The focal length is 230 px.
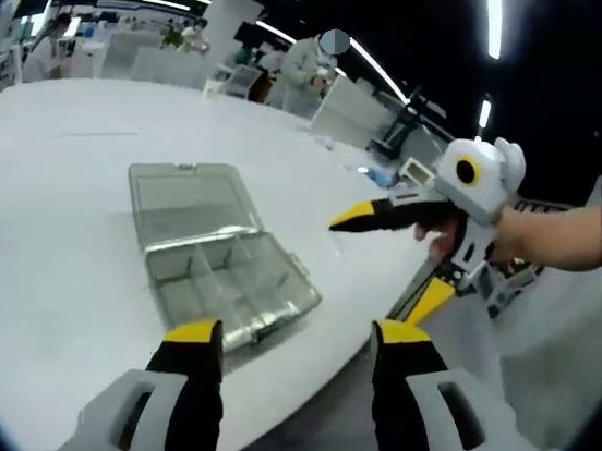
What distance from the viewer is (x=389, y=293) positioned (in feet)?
1.377

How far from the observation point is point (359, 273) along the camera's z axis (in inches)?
16.56

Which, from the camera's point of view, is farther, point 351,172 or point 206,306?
point 351,172

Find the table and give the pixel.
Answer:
(55,211)

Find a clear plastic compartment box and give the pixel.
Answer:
[219,263]

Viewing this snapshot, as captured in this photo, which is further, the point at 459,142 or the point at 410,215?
the point at 410,215

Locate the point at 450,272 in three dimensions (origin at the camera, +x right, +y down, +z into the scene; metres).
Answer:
(0.125, 0.039, 0.160)

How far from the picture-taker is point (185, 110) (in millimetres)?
643

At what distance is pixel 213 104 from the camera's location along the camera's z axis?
0.838m

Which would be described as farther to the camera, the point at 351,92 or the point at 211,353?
the point at 351,92

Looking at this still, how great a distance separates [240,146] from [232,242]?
42.5 cm

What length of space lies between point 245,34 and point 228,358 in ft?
13.729

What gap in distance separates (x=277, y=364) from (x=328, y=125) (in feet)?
4.141

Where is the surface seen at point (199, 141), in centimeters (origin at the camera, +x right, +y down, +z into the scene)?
(-25.2, -21.0, 50.9)

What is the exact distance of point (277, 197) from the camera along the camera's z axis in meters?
0.482

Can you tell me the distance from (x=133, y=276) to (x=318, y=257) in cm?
29.1

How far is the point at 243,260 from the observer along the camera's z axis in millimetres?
256

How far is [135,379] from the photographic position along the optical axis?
50mm

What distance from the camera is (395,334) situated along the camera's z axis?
0.088 metres
